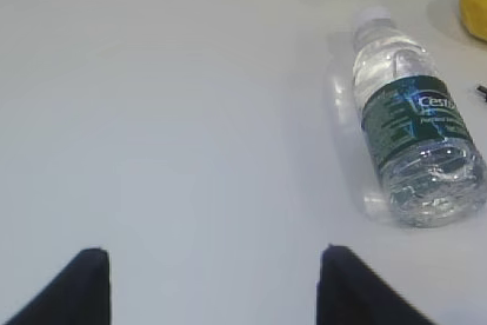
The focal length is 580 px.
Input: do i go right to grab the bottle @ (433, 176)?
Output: yes
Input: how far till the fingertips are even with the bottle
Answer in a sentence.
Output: The bottle is 21.0 centimeters ahead.
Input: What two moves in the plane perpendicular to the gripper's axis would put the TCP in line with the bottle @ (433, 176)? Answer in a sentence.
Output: Move the gripper 13.2 centimeters to the right and 7.1 centimeters down.
